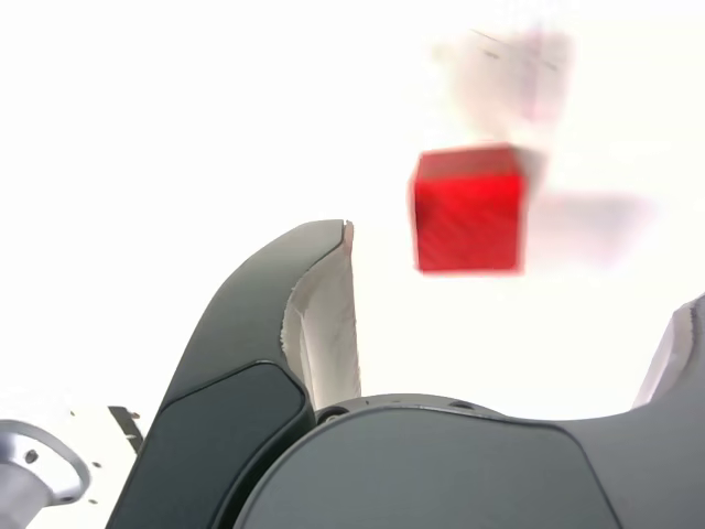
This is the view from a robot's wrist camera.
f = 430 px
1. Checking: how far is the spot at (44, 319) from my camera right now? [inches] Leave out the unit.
11.9
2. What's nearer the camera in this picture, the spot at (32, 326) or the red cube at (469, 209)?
red cube at (469, 209)
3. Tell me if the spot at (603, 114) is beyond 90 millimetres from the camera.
Yes
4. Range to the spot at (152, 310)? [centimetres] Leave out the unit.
27.6
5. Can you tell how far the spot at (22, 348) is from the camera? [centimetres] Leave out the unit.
32.3
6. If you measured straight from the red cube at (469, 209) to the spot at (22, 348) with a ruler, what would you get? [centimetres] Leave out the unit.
34.5
